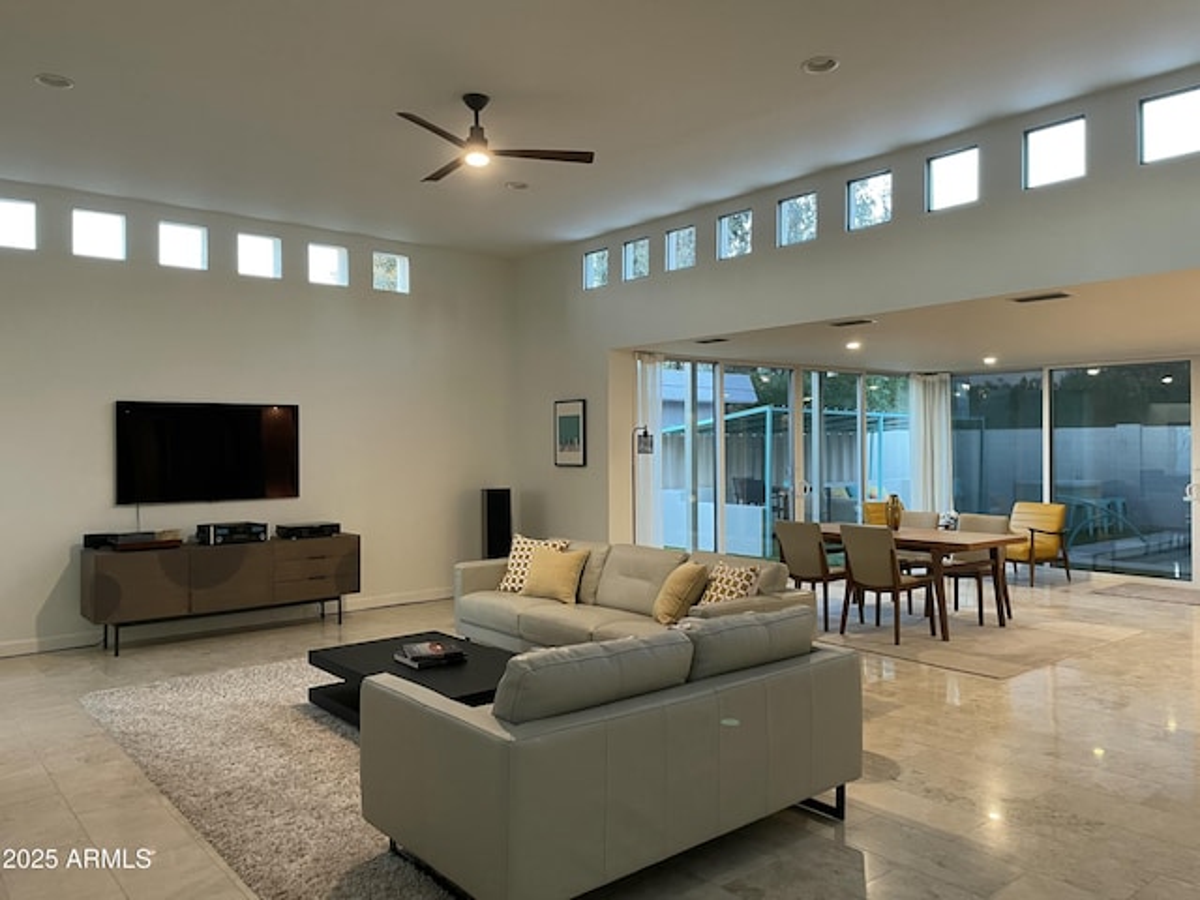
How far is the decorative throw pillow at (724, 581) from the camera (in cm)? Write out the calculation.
Endpoints: (698, 605), (757, 567)
Real size: about 40.8 cm
Size in the image = sqrt((757 - 698)^2 + (605 - 567)^2) = 70 px
Focal length: about 860 px
Depth = focal length * real size / size in the image = 860 * 40.8 / 70 = 501.3 cm
